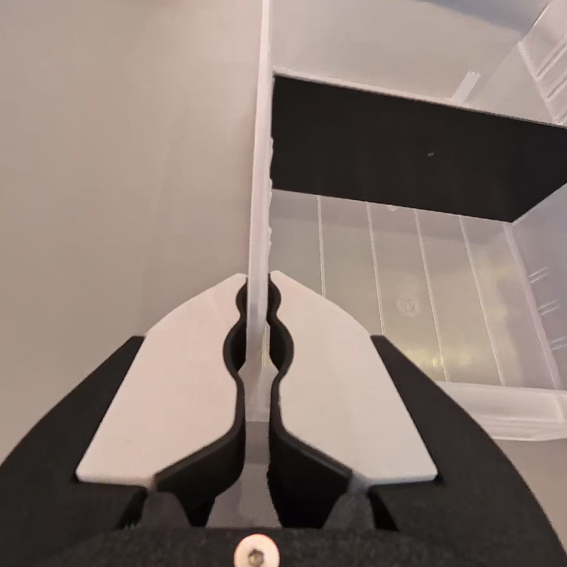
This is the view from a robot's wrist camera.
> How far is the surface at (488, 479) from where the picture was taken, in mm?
Its depth is about 63 mm.
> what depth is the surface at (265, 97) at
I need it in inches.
5.8 in, roughly.
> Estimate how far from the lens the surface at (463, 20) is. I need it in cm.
Depth: 28.9 cm.
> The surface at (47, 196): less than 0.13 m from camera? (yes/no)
no
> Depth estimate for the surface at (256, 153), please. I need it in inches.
It's 5.5 in away.
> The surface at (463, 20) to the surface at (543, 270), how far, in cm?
19.3 cm
